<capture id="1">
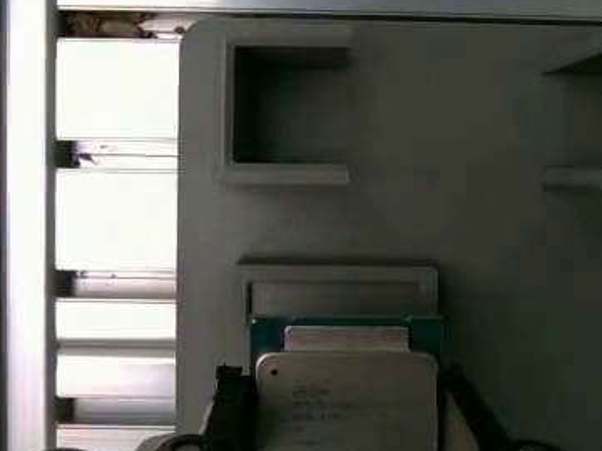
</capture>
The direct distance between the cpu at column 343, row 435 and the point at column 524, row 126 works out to 4.1 inches.
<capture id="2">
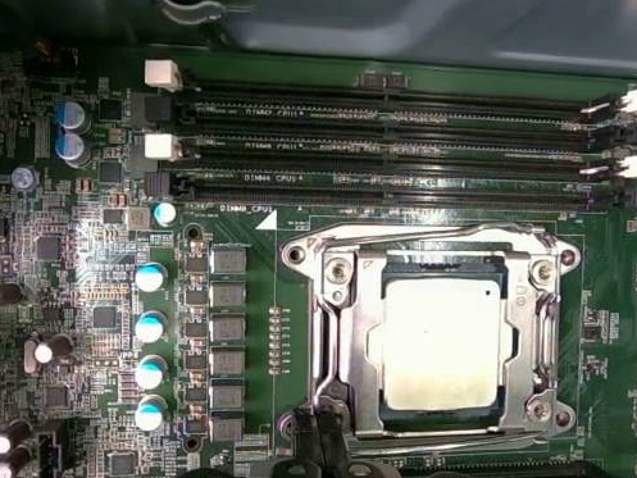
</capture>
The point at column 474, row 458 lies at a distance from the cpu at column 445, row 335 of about 1.9 inches.
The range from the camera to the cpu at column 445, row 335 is 6.5 inches.
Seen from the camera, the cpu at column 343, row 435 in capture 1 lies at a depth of 6.1 inches.
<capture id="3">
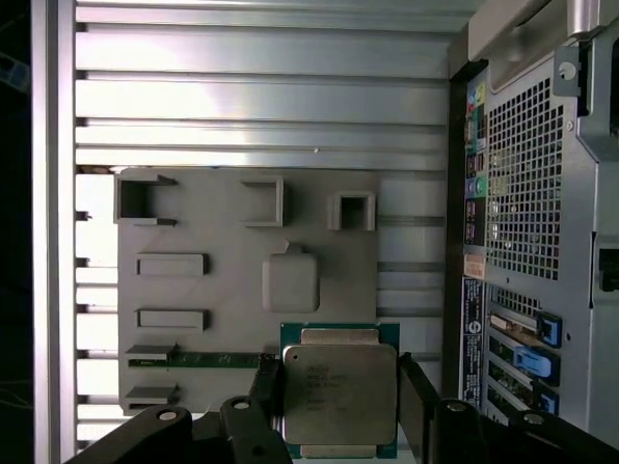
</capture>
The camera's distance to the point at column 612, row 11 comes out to 7.3 inches.
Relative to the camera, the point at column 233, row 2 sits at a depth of 13.6 inches.
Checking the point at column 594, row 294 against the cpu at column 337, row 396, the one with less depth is the cpu at column 337, row 396.
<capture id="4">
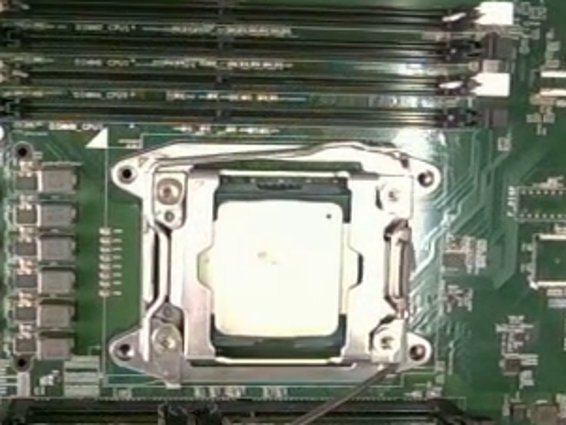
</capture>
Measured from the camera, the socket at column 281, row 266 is 9.3 inches away.
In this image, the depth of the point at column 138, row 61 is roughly 8.9 inches.
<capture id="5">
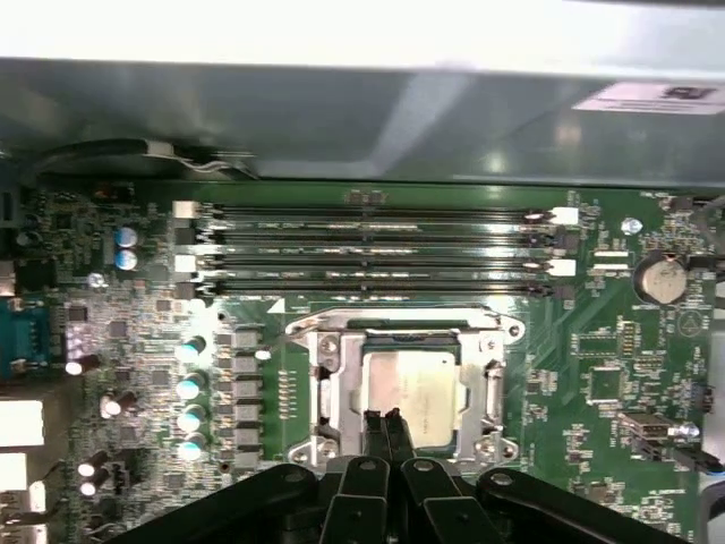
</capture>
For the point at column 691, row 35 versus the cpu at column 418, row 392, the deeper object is the cpu at column 418, row 392.
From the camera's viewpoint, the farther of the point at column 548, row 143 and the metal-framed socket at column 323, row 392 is the metal-framed socket at column 323, row 392.
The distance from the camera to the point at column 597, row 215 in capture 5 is 7.9 inches.
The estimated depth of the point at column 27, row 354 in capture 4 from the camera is 9.1 inches.
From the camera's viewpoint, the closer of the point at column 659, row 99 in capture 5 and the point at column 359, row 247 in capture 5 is the point at column 659, row 99 in capture 5.
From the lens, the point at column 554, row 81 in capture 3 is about 7.8 inches away.
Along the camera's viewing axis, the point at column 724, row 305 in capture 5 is 8.4 inches out.
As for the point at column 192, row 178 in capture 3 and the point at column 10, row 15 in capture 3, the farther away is the point at column 10, row 15 in capture 3.
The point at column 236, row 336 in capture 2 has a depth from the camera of 6.1 inches.
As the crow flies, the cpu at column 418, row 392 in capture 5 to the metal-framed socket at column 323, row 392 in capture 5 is 1.6 inches.
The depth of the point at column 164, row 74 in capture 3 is 13.6 inches.
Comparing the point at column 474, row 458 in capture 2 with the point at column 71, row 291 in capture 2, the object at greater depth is the point at column 474, row 458 in capture 2.
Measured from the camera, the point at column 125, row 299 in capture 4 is 9.2 inches away.
